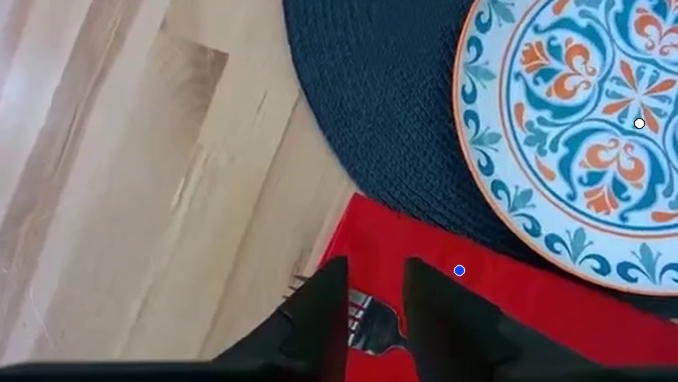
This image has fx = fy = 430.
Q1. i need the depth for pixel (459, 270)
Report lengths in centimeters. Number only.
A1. 22.3

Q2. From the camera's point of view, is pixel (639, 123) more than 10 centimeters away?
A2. yes

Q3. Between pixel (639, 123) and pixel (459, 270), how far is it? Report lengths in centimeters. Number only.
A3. 12.5

